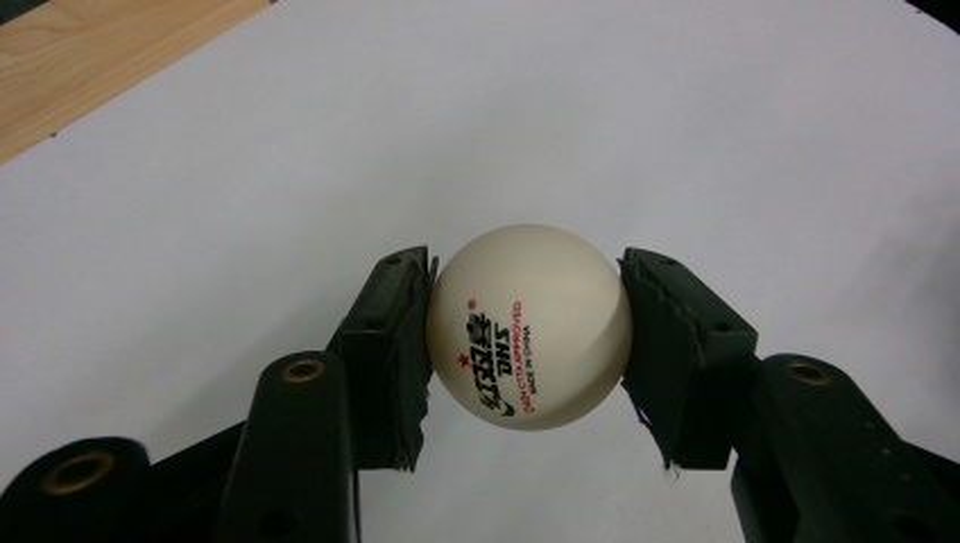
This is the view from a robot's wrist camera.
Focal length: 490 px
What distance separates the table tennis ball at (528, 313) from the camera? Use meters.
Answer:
The camera is 0.081 m from the table tennis ball at (528, 313).
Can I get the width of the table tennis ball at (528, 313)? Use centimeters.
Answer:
Somewhere near 3.7 cm.
